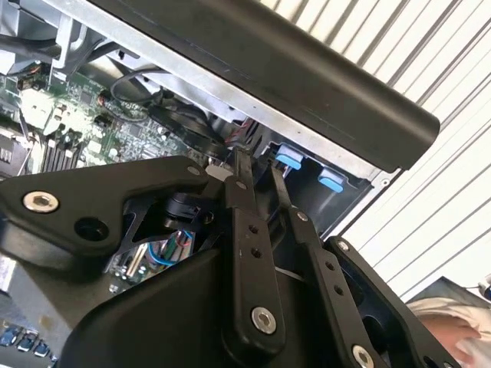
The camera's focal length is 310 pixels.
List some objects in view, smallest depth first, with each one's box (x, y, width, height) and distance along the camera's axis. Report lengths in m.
blue plastic latch: [275, 145, 29, 25], 0.185 m
blue plastic latch: [318, 168, 26, 25], 0.190 m
green circuit board: [0, 74, 207, 93], 0.332 m

